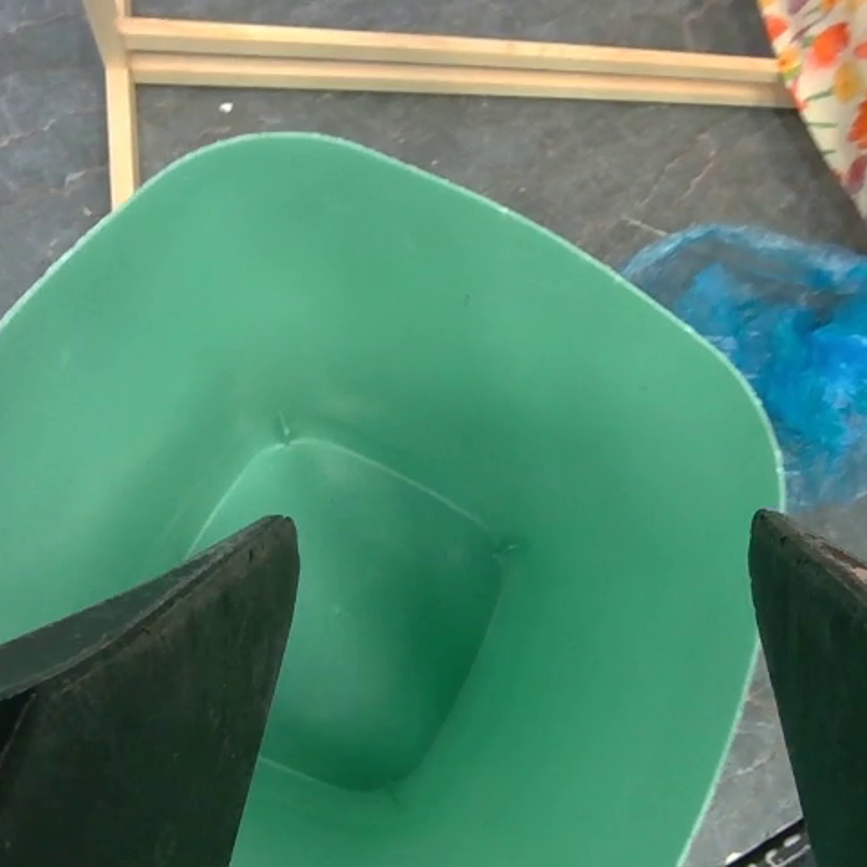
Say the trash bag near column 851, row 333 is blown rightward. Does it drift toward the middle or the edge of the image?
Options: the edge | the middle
the edge
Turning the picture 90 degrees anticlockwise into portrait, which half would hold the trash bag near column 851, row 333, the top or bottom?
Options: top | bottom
top
